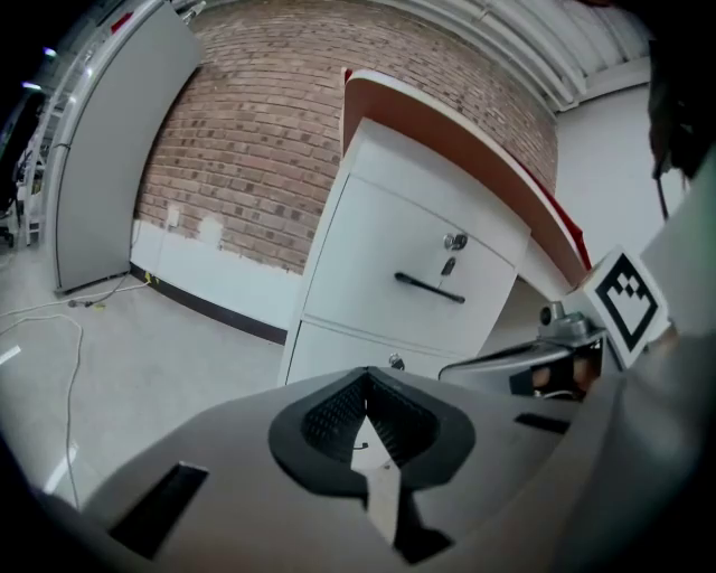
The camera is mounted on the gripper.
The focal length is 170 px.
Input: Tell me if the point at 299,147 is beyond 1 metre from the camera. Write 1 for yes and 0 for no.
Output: 0
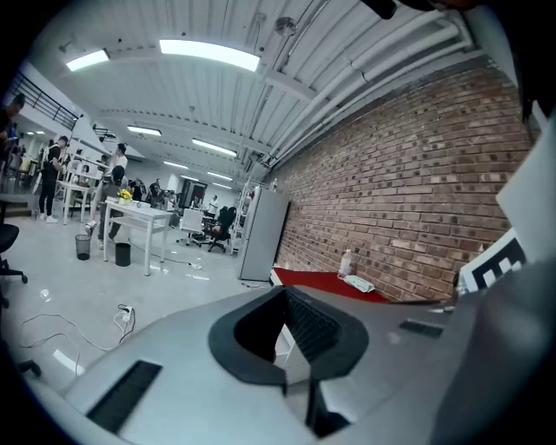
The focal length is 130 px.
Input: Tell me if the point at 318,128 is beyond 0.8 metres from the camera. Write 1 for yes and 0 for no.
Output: 1
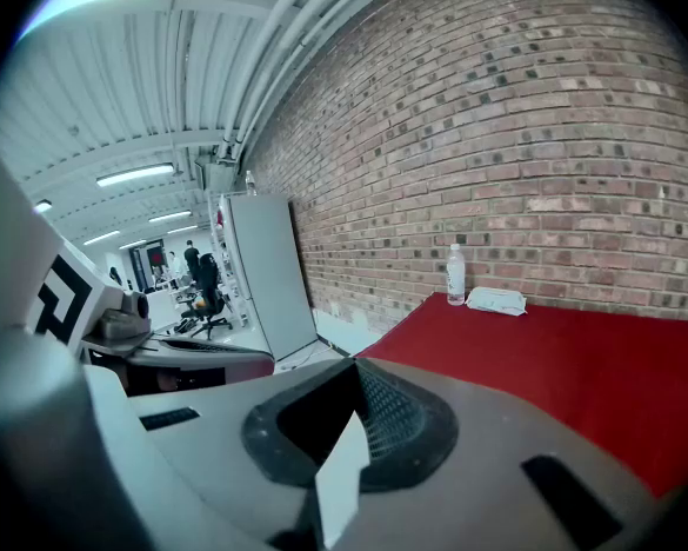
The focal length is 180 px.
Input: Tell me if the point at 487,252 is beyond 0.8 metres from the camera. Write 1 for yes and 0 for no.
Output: 0
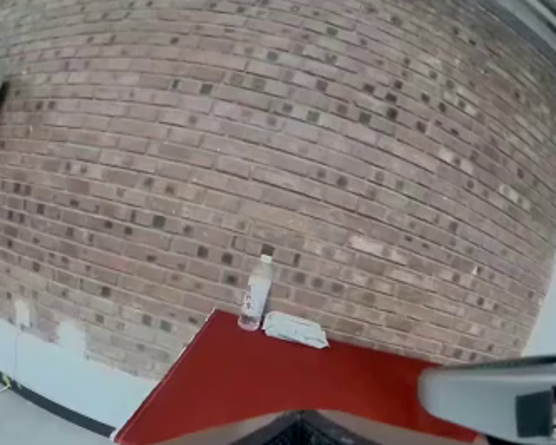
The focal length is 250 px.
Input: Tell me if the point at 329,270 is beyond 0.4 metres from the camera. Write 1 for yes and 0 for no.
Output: 1
